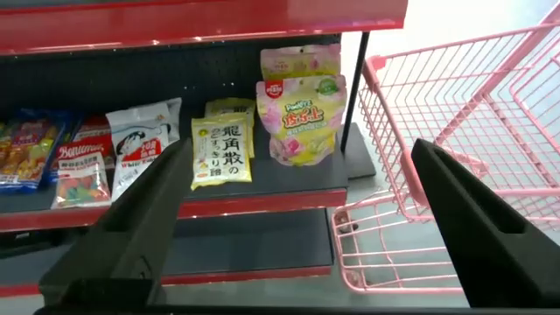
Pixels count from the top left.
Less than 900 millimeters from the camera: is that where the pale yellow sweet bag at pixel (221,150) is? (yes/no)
yes
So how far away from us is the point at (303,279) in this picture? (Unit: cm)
95.2
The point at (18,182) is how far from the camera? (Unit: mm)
614
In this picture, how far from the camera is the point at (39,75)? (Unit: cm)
66.3
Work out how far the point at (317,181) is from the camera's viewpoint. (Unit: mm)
619
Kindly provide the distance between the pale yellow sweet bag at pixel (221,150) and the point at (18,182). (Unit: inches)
17.2
